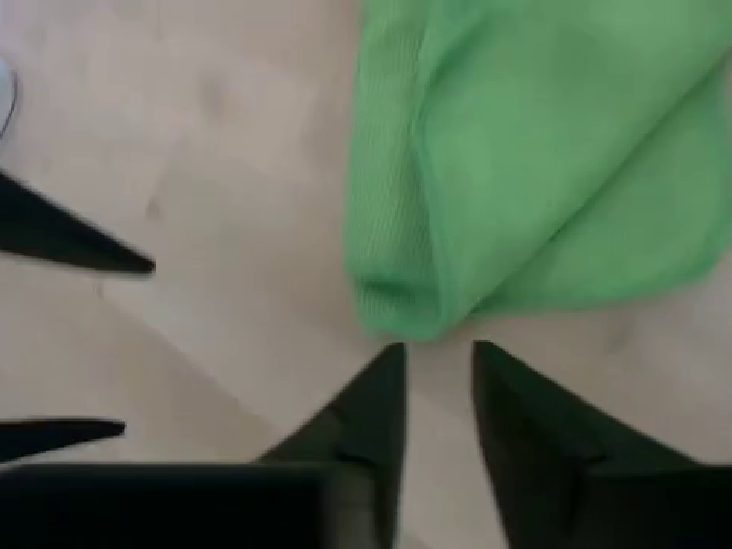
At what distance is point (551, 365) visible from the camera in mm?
168

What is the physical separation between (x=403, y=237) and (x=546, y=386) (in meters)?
0.10

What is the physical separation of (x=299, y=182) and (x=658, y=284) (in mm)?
146

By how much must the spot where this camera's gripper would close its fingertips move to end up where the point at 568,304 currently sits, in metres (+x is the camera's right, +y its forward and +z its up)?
(0.054, 0.059, 0.009)

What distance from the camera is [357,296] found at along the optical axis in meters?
0.20

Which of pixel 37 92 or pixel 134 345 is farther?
pixel 37 92

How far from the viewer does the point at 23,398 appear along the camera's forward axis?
0.909 ft

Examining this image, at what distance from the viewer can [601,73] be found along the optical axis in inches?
5.89

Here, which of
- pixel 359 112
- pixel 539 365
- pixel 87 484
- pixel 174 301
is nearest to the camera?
pixel 87 484

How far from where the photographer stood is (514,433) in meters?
0.08

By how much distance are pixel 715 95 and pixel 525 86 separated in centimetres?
6.2

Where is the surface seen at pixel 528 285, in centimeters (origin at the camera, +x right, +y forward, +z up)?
(5.6, 16.9, -0.4)

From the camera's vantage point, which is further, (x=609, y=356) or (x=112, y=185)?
(x=112, y=185)

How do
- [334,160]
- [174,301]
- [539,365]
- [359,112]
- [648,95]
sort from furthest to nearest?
[174,301] > [334,160] > [359,112] > [539,365] > [648,95]

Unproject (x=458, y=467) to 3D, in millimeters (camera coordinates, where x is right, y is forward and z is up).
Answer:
(34, 177, -70)

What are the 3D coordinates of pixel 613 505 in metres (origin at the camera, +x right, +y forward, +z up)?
(0.025, 0.049, -0.024)

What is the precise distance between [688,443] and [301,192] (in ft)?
0.56

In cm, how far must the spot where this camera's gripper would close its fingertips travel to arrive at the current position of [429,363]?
8.0

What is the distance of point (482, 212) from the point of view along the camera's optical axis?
156 mm

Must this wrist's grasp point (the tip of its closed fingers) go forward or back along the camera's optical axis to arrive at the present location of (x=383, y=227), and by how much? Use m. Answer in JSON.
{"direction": "forward", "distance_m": 0.068}

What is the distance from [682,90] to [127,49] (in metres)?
0.27

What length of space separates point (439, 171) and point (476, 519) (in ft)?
0.40

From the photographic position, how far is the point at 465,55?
167 millimetres

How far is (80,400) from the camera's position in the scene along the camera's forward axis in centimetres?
25.9

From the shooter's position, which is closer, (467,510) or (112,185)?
(467,510)

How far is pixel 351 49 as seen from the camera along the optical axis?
21.8 centimetres

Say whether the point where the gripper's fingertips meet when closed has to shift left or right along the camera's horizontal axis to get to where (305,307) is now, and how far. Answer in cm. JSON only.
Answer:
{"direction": "left", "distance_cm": 4.1}
